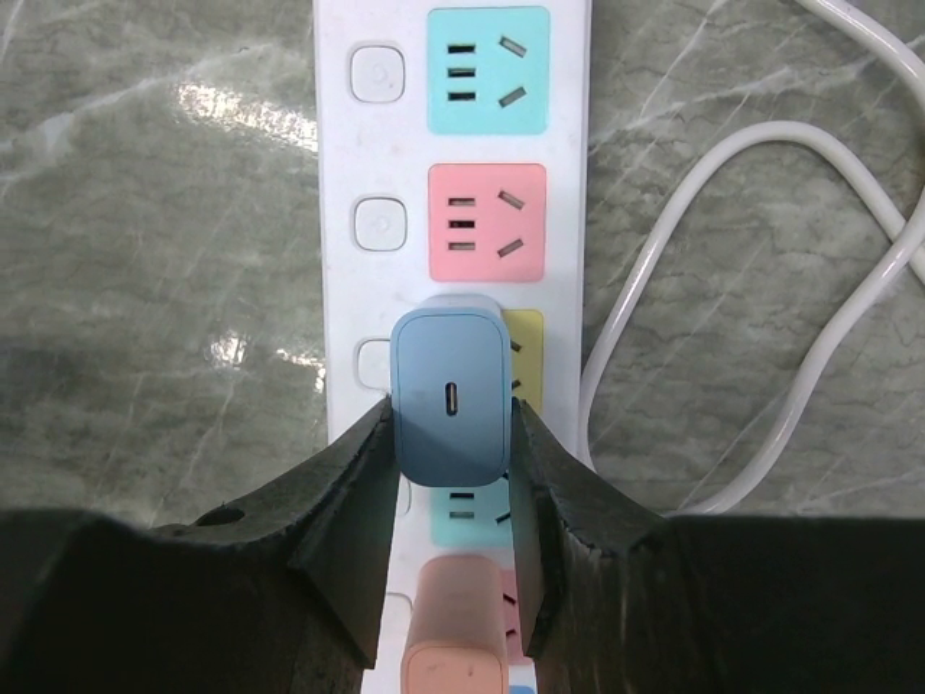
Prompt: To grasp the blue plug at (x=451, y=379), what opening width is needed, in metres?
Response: 0.028 m.

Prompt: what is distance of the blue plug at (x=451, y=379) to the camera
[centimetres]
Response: 13.0 cm.

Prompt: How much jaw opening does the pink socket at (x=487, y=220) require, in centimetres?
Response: 3.3 cm.

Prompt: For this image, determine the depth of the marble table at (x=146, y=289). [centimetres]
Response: 20.1 cm.

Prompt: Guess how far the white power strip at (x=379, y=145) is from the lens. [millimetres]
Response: 162 mm.

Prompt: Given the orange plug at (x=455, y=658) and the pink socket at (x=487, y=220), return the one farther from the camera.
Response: The pink socket.

